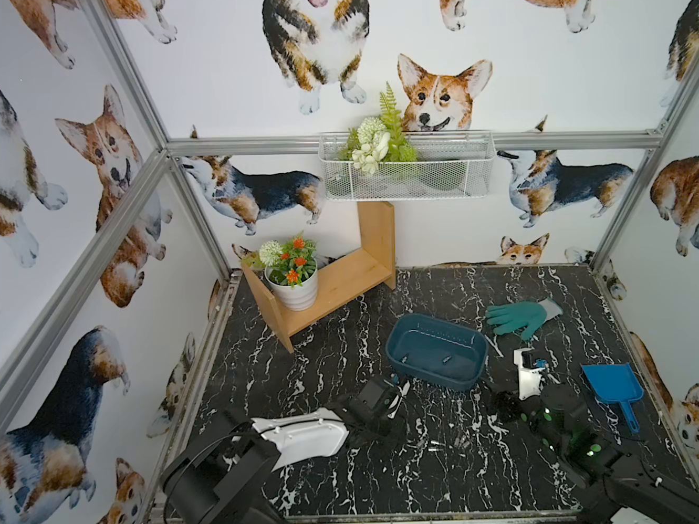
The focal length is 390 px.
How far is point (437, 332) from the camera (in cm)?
107.0
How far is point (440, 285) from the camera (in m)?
1.206
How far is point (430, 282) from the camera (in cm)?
121.4
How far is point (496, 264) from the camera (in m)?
1.281
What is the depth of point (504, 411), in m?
0.740
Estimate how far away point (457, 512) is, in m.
0.803
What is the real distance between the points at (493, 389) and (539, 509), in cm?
28.9
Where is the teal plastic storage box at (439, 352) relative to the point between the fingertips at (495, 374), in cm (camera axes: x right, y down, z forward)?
-9.6, -1.8, 21.9
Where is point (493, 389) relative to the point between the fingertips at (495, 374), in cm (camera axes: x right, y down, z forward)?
-2.8, 1.2, -9.4
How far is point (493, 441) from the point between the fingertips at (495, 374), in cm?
17.4
